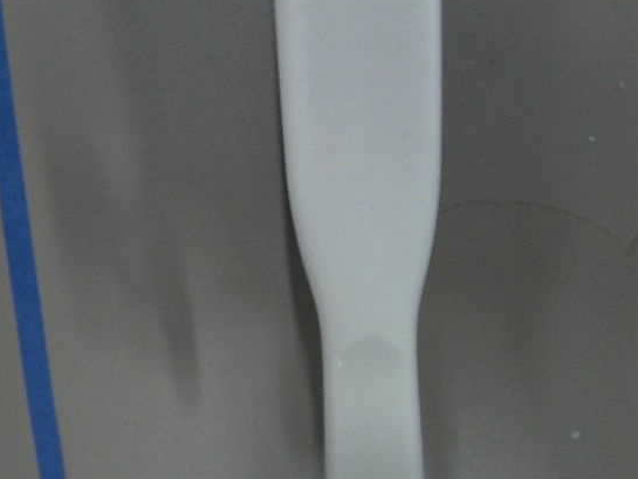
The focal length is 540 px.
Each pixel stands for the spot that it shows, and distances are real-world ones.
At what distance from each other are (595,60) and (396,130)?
76mm

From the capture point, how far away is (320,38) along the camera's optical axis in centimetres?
15.3

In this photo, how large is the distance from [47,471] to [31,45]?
154 mm

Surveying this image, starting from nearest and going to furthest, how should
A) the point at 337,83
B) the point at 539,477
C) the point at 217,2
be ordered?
the point at 337,83 → the point at 217,2 → the point at 539,477

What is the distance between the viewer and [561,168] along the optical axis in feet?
0.601

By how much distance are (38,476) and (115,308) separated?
0.073 metres

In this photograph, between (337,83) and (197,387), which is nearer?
(337,83)

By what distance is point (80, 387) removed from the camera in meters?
0.195

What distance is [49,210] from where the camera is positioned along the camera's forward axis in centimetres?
18.7

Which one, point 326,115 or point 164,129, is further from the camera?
point 164,129

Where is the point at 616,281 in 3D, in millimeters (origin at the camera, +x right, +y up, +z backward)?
(101, -14, -188)

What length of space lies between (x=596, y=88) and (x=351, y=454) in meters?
0.141

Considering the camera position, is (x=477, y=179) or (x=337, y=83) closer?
(x=337, y=83)

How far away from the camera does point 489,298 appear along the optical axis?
0.189m

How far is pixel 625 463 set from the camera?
0.644ft

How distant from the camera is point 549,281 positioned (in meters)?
0.188

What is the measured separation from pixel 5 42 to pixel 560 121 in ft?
0.613

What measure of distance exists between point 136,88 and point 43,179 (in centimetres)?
4.6

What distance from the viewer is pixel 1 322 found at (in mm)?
192

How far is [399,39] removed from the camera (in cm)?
15.3

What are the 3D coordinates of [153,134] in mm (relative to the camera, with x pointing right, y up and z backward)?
(-56, 36, -183)

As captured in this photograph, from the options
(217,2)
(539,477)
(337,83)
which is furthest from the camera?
(539,477)

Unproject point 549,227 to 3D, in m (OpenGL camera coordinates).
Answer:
(0.078, 0.004, -0.186)
